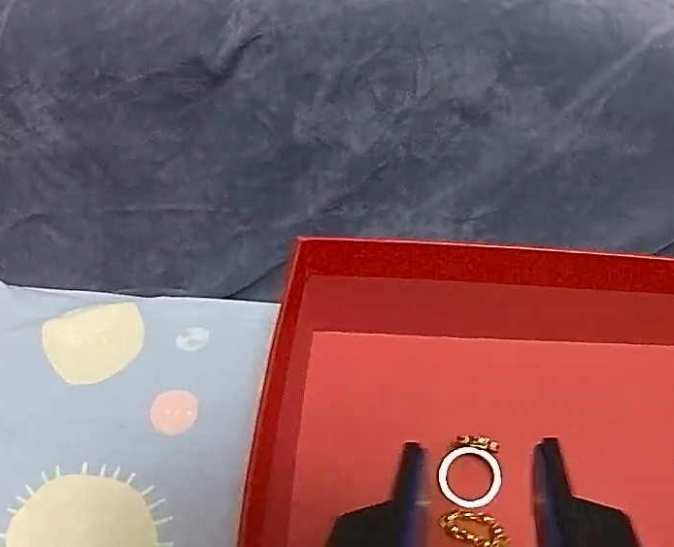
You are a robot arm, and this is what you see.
I need to know which of point (291, 390) and point (252, 163) is farther from the camera. Answer in JSON.
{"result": "point (252, 163)"}
Quick one: depth of point (475, 219)? [inches] No need to be exact. Answer in JSON.
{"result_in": 25}
Measure point (296, 321) to point (69, 280), straight line. [inches] No need to be exact. Answer in JSON.
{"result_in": 28}
